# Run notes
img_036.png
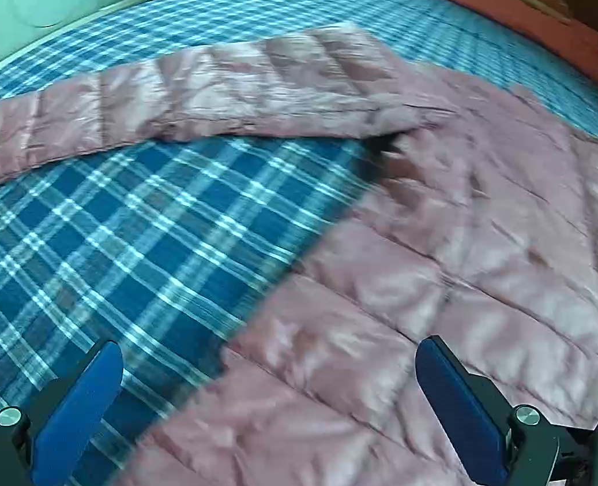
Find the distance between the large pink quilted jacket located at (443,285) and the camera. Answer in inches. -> 8.5
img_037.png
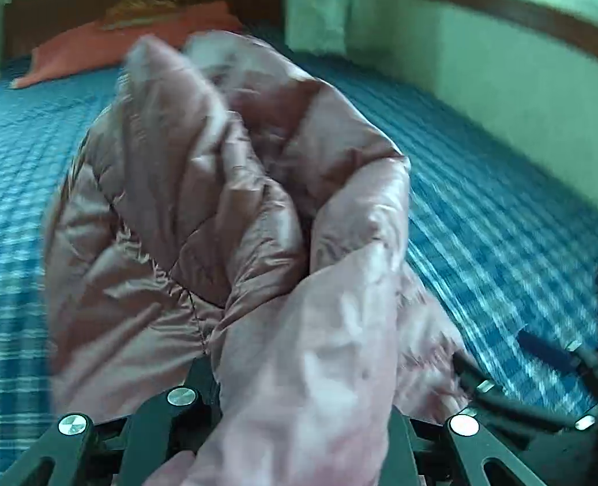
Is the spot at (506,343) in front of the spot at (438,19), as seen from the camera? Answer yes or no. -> Yes.
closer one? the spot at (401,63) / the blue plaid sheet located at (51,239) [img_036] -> blue plaid sheet located at (51,239)
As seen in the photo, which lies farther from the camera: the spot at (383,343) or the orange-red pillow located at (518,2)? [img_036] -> orange-red pillow located at (518,2)
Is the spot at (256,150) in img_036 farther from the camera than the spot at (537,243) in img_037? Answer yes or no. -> No.
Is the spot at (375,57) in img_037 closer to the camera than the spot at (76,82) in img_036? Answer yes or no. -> No.
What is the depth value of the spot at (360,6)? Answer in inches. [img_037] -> 39.5
